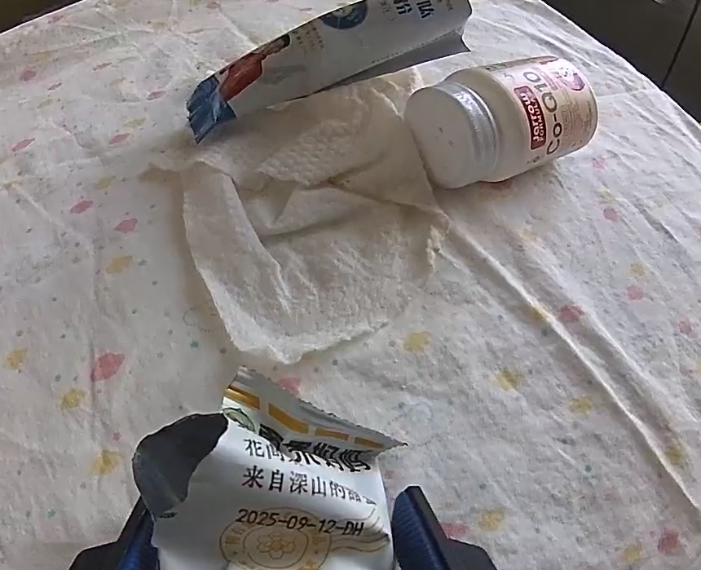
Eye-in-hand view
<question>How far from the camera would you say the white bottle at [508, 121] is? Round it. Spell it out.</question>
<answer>Seventeen centimetres.</answer>
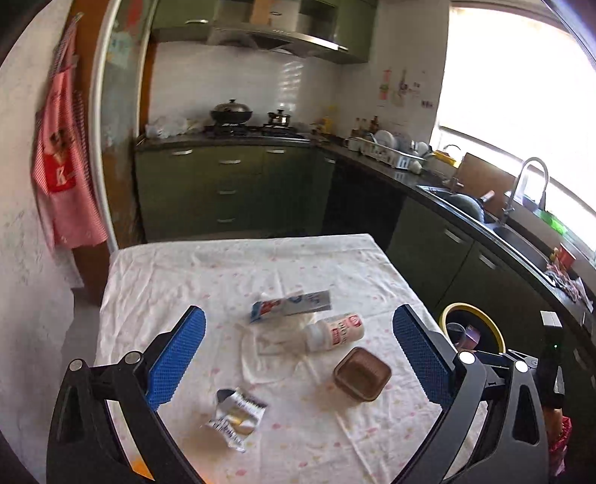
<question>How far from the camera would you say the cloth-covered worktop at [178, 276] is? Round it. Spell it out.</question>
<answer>Thirty-nine centimetres.</answer>
